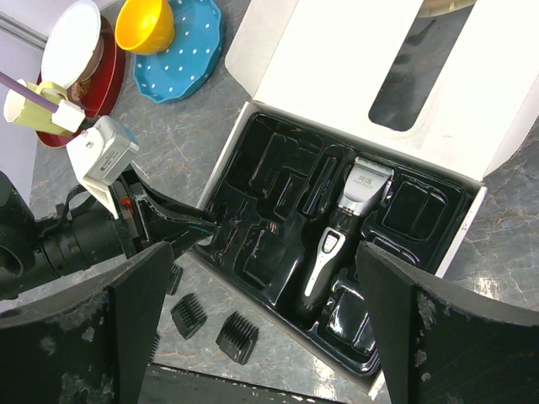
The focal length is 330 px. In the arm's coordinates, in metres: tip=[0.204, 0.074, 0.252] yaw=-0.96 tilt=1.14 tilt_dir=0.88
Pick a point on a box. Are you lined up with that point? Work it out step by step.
Box: at (290, 220)
Where the gripper would land, going straight down: (379, 261)
Offset right in the image ≈ -0.080 m
Offset up in the image ≈ 0.044 m
Image right, in the arm's axes = (cos(yaw), sin(yaw)) = (cos(-0.96), sin(-0.96)) = (0.574, -0.819)
Image up, in the arm's axes = (-sin(yaw), cos(yaw)) = (0.819, 0.574)
Move = offset right × image right + offset up × image up = -0.080 × (0.574, -0.819) + 0.044 × (0.819, 0.574) = (-0.010, 0.091) m
Goal = tip + move = (0.204, 0.074) + (-0.010, 0.091) = (0.194, 0.165) m
Distance to move = √((-0.010)² + 0.091²) = 0.092 m
Lined up (within 0.02 m)? 0.092 ≥ 0.02, so no
